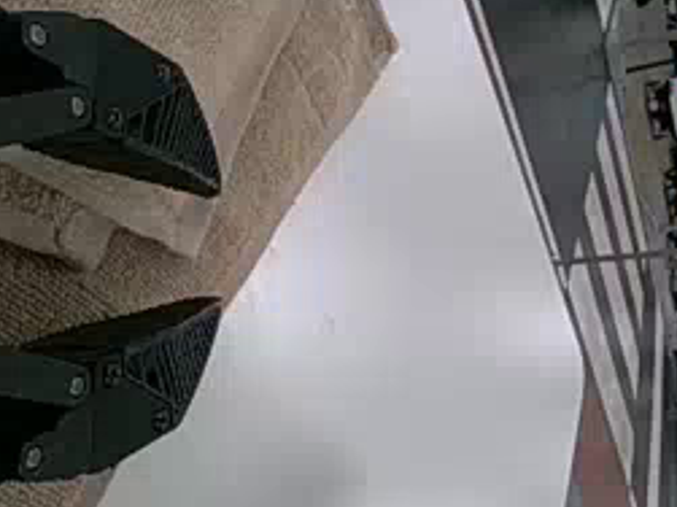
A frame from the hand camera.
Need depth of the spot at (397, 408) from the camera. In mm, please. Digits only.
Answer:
373
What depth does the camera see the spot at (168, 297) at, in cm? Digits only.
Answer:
23.6
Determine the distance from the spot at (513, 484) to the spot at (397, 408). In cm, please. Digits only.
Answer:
21.7
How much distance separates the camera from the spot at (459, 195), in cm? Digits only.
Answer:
46.2
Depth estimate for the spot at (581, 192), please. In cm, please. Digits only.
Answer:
425.9
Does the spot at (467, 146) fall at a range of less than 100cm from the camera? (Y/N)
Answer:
Y
